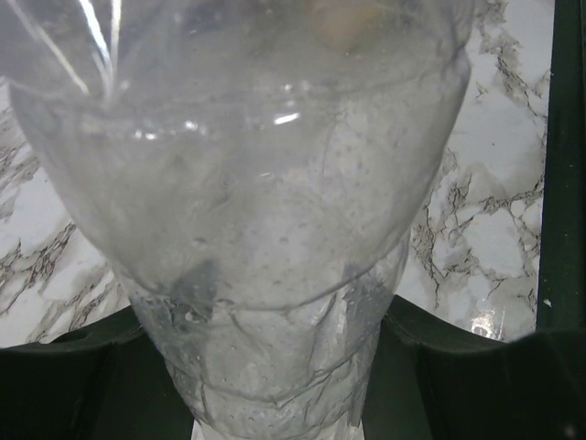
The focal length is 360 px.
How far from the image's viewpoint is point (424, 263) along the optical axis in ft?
0.860

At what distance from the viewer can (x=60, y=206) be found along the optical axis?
1.135ft

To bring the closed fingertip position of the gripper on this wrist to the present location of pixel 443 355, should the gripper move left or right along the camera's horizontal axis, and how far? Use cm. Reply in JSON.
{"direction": "right", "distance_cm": 2.7}

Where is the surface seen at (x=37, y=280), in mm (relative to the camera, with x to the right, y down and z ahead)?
(-219, 48, 300)

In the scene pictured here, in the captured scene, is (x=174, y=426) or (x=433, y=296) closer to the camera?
(x=174, y=426)

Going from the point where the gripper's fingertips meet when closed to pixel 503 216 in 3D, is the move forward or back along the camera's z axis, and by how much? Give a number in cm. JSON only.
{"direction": "forward", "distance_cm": 12.6}

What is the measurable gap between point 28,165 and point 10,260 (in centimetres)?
12.7

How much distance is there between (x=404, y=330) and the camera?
80 millimetres

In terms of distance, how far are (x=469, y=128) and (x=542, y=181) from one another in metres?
0.079

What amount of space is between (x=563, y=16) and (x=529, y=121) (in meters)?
0.192

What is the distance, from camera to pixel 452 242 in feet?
0.881

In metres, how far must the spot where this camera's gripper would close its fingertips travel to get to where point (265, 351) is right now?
0.094

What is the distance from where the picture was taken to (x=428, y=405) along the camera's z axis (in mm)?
60

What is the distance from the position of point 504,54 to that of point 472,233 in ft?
0.788

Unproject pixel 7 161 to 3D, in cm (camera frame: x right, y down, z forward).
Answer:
(-32.3, -7.0, 39.8)

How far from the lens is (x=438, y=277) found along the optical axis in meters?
0.255

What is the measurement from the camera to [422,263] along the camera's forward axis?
10.33 inches

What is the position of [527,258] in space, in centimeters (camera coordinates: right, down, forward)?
(16.6, 2.5, 25.3)

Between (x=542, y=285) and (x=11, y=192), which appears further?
(x=11, y=192)

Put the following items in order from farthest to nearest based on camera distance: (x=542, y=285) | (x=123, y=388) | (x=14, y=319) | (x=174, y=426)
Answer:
(x=14, y=319), (x=542, y=285), (x=174, y=426), (x=123, y=388)

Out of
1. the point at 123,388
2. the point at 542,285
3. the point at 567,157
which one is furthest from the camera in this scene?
the point at 567,157

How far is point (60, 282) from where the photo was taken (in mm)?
296

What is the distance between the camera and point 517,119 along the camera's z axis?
32.9 cm

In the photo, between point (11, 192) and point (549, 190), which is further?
point (11, 192)

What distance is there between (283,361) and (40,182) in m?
0.416

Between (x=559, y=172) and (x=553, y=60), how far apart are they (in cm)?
15.8

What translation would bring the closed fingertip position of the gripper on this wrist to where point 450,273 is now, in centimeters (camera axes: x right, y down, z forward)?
(11.7, 1.6, 10.6)
